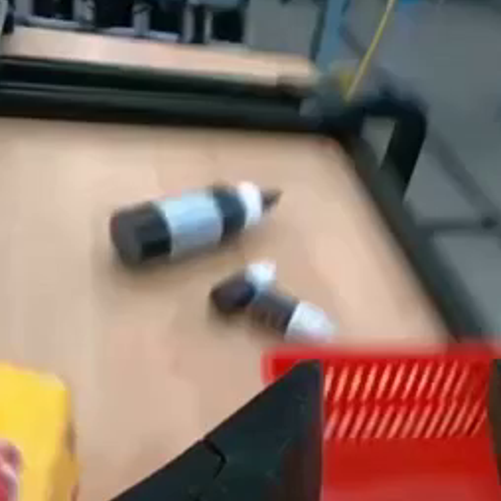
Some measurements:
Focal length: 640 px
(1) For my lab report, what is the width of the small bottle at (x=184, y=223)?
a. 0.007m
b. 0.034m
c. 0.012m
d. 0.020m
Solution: b
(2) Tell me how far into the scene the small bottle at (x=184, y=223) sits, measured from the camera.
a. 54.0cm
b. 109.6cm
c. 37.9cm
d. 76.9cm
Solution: c
